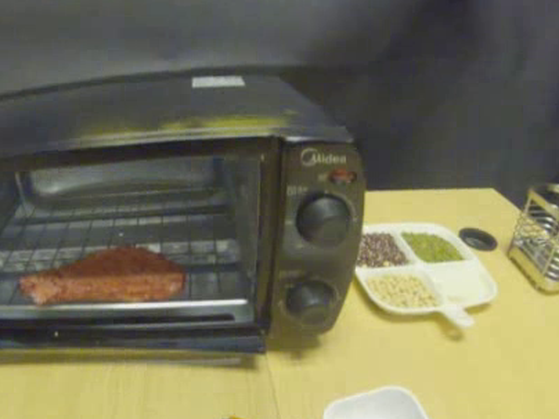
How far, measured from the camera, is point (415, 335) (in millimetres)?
377

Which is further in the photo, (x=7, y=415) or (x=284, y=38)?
(x=284, y=38)

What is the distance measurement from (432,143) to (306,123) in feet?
1.761

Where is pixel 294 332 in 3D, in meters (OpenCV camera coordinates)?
(0.015, 0.107, 0.336)

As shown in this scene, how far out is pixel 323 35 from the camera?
0.628m

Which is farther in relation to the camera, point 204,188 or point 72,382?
point 204,188

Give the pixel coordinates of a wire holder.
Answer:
[551, 237]

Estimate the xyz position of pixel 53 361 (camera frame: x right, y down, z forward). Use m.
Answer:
(-0.178, 0.144, 0.309)

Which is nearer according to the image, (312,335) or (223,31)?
(312,335)

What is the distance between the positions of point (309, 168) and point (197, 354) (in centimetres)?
19.6

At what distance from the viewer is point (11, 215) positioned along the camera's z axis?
411mm

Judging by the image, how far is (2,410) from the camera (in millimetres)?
252

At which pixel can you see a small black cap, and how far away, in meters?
(478,237), 0.539 meters

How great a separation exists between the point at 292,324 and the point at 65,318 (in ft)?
0.583

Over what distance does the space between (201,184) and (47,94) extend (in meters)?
0.205

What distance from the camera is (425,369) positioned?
0.336m

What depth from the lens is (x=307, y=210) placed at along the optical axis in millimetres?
281

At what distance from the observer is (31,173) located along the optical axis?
0.459 metres

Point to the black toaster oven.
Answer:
[310, 166]

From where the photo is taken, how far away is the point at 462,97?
72.6 cm
